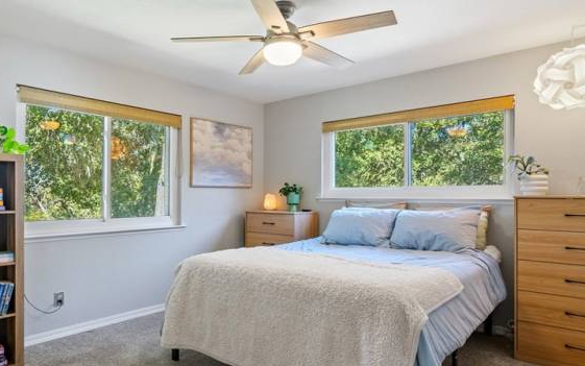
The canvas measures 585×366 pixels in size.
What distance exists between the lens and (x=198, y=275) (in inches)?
91.8

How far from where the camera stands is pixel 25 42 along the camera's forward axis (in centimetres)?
276

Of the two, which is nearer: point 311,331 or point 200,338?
point 311,331

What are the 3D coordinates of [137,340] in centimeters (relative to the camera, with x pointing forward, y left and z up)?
(282, 119, -120)

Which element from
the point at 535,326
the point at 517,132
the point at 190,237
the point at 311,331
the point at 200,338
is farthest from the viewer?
the point at 190,237

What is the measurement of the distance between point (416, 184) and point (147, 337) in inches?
109

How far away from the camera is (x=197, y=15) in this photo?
97.6 inches

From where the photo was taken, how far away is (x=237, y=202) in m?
4.50

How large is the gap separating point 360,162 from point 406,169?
0.50 metres

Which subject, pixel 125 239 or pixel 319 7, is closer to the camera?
pixel 319 7

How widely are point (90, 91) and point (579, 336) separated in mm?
3853

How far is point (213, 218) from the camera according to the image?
165 inches

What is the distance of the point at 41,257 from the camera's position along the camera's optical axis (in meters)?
2.76

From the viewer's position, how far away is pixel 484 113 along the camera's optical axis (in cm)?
354

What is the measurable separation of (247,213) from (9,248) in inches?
93.9

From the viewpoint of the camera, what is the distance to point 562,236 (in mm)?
2636

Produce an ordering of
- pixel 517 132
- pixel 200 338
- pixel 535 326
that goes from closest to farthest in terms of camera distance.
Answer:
1. pixel 200 338
2. pixel 535 326
3. pixel 517 132

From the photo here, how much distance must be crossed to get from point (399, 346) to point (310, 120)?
10.7 feet

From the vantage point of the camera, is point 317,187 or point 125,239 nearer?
point 125,239

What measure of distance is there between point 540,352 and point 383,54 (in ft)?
7.81

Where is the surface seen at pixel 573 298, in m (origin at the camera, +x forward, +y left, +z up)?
(2.58, -1.72, -0.72)

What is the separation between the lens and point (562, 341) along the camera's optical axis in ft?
8.50

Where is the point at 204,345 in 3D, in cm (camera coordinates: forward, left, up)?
(224, 52, -97)
